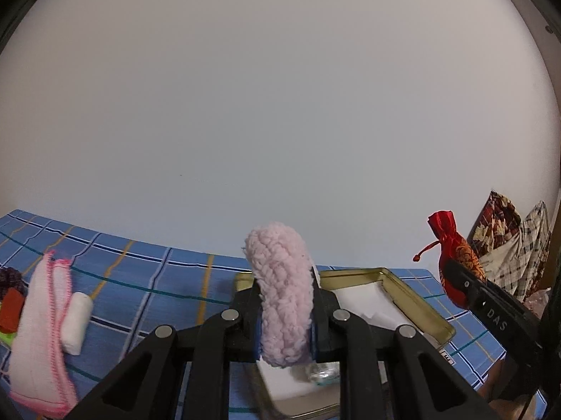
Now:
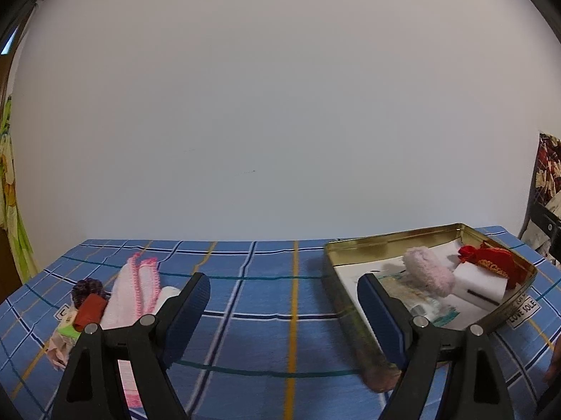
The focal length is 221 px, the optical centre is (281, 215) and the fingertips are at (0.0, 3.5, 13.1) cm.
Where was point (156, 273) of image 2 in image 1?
[69, 276]
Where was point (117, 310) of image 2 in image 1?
[33, 313]
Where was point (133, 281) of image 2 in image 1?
[47, 283]
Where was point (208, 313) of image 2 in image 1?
[116, 326]
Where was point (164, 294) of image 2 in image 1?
[74, 301]
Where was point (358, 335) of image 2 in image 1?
[257, 380]
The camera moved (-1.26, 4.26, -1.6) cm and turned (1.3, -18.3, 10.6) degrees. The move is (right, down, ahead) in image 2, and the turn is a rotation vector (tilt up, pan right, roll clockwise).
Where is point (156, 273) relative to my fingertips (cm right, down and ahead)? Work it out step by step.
In image 1: (69, 276)
Lens distortion: too large to triangulate
Depth ≈ 24.3 cm
Right of the camera ≈ -16.0 cm
Down from the camera ≈ 7.4 cm
From the fingertips = (right, down, depth) − fingertips = (-16.0, 7.4, 24.3) − (0.0, 3.5, 13.1) = (-16.0, 3.9, 11.2) cm
Would closing now pinch that exact spot? no
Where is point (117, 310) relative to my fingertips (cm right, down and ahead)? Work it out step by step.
In image 1: (33, 313)
Lens distortion: too large to triangulate
Depth ≈ 17.6 cm
Right of the camera ≈ -18.0 cm
Down from the camera ≈ 10.4 cm
From the fingertips = (right, down, depth) − fingertips = (-18.0, 10.4, 17.6) − (0.0, 3.5, 13.1) = (-18.0, 6.9, 4.5) cm
Would closing now pinch that exact spot? no
